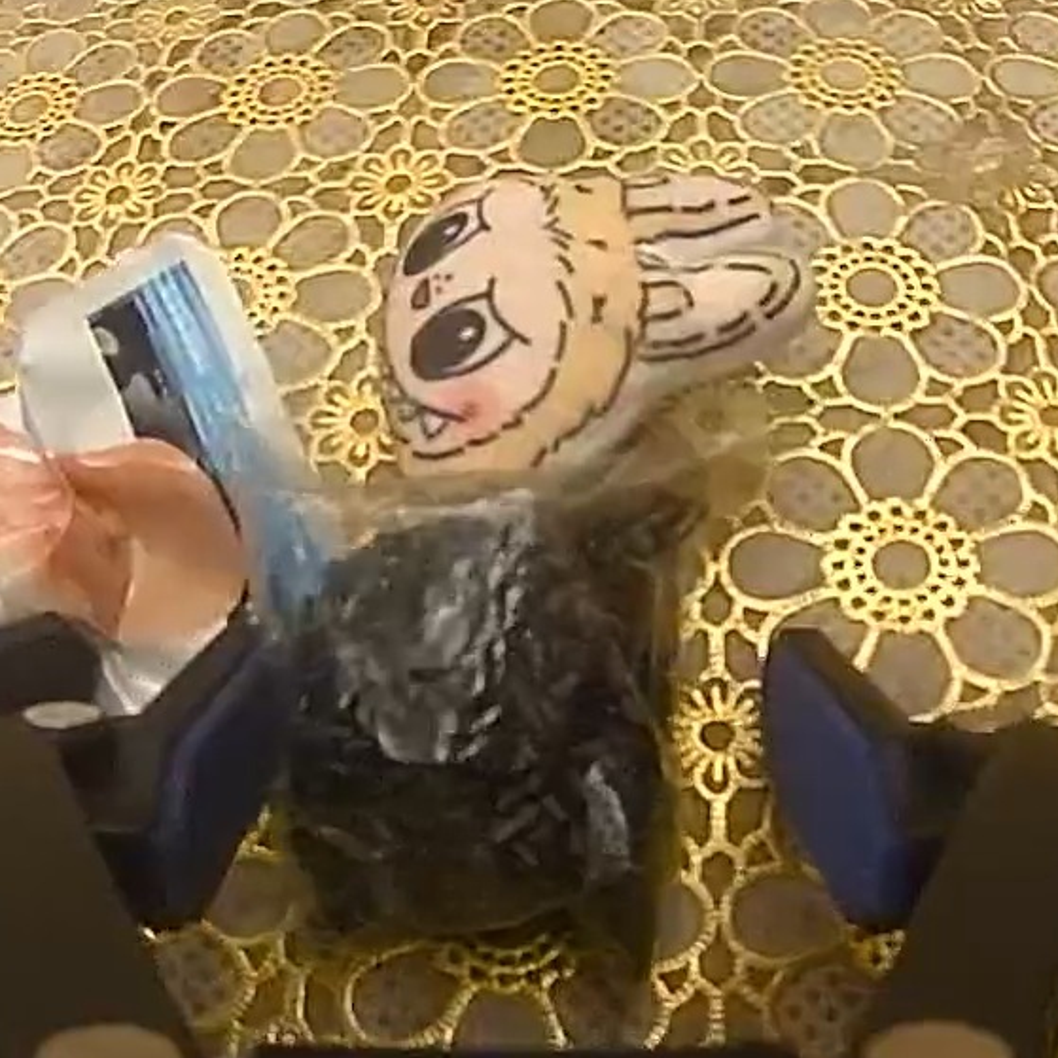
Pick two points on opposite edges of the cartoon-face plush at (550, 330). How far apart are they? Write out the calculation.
Physical size: about 5.6 cm
Edges: (377, 330), (805, 330)
Size in pixels = 805 - 377 = 428 px
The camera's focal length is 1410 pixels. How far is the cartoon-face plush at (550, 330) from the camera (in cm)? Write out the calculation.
Distance from the camera = focal length * physical size / size in pixels = 1410 * 5.6 / 428 = 18.4 cm
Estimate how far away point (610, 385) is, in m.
0.171
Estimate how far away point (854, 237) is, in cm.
21.7
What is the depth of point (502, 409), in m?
0.171
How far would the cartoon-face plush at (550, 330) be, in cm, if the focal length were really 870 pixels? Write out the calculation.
Distance from the camera = focal length * physical size / size in pixels = 870 * 5.6 / 428 = 11.4 cm
